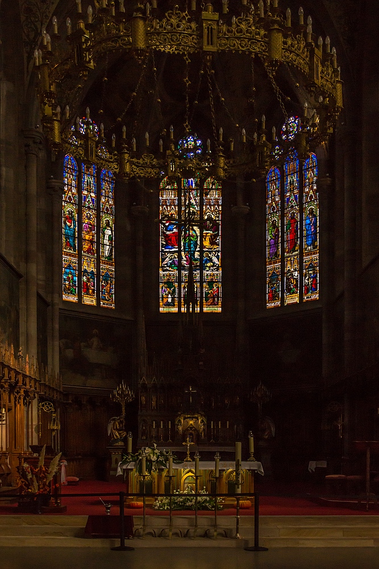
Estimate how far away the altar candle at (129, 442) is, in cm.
1560.2
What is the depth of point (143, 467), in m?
12.74
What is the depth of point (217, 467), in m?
13.49
